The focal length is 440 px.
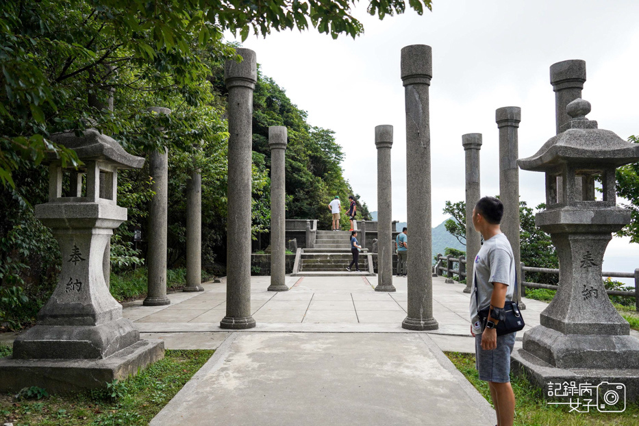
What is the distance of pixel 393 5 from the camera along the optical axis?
12.5ft

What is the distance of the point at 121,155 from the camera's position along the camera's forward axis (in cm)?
520

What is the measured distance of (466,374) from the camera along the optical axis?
16.5 ft

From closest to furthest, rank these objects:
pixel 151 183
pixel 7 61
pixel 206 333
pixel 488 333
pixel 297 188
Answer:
pixel 7 61, pixel 488 333, pixel 206 333, pixel 151 183, pixel 297 188

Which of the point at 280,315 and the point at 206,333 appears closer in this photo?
the point at 206,333

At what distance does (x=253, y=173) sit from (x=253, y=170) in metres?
0.74

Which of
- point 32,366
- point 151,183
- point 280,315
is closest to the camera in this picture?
point 32,366

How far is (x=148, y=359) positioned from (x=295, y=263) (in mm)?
13492

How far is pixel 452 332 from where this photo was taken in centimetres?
692

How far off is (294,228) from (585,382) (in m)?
20.9

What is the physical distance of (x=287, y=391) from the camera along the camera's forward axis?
430 cm

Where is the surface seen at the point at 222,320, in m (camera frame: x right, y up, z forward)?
(-1.59, -1.77, 7.30)

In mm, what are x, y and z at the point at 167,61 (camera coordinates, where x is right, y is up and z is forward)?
(-1957, 1953, 5699)

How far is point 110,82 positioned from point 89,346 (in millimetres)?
4625

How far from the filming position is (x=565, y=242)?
15.9ft

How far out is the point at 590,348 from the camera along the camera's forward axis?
14.6 feet

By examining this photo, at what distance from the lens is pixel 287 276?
1759 centimetres

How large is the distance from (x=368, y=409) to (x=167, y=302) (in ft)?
23.9

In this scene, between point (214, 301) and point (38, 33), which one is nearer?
point (38, 33)

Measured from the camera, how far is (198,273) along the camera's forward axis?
12.8 metres

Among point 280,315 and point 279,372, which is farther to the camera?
point 280,315

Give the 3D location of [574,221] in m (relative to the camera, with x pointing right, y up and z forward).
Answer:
(2.64, -0.09, 4.59)

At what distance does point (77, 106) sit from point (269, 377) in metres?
4.32
